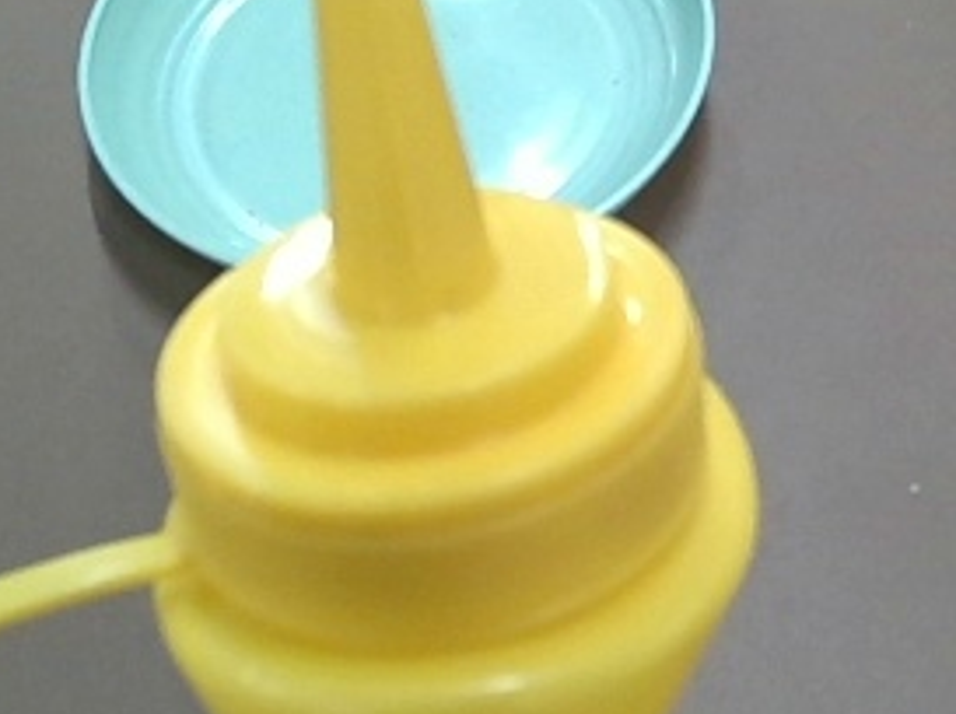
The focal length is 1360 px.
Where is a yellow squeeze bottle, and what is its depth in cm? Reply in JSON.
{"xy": [467, 512], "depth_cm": 9.1}
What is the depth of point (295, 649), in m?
0.10
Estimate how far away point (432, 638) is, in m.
0.10
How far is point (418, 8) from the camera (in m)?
0.09
